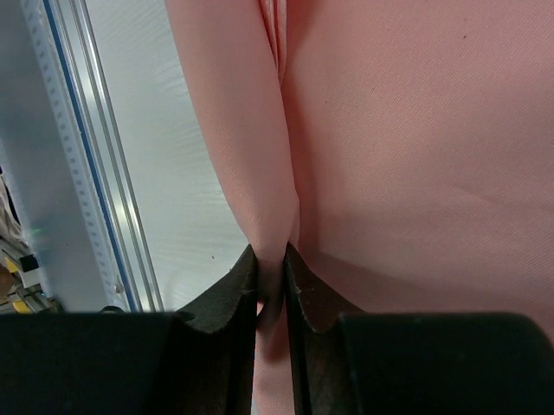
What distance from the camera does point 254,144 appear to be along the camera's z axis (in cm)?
12.2

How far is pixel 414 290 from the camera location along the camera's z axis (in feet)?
0.383

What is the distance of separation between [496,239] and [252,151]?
0.081 meters

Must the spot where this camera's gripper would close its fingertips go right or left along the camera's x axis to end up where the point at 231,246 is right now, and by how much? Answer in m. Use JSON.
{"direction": "left", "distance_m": 0.022}

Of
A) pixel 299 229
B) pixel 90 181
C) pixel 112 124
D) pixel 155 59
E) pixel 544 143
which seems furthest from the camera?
pixel 90 181

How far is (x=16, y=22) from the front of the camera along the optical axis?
13.22 inches

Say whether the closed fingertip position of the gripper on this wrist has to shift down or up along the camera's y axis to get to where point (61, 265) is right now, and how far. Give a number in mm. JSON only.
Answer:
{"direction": "down", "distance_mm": 66}

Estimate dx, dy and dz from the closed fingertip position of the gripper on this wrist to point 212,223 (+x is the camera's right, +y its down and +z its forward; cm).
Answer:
(-3.4, -1.2, 4.7)

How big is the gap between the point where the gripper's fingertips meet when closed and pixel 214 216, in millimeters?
57

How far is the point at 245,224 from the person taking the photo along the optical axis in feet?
0.415

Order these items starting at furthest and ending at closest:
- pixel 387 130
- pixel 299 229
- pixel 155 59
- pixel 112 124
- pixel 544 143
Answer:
pixel 112 124 > pixel 155 59 > pixel 299 229 > pixel 387 130 > pixel 544 143

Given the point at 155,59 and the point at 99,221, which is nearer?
the point at 155,59

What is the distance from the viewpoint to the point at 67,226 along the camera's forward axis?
1.363 ft

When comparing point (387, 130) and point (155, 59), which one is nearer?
point (387, 130)

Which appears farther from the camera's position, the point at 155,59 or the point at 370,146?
the point at 155,59

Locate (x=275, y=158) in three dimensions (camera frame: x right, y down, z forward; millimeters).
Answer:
(0, -18, 124)

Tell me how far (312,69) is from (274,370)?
120 mm

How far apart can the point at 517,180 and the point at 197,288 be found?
19.4 cm

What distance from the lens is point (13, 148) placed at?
0.508 meters

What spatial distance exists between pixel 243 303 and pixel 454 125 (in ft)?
0.250

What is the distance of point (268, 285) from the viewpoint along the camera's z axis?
0.415ft

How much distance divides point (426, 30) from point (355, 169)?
4.7 centimetres

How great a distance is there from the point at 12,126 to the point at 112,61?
14.00 inches

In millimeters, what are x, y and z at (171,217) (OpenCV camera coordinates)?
(-70, 6, 229)

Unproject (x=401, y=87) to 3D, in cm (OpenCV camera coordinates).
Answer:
(3.8, -3.7, 10.2)

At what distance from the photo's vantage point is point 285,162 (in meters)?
0.126

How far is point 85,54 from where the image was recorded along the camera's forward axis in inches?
9.84
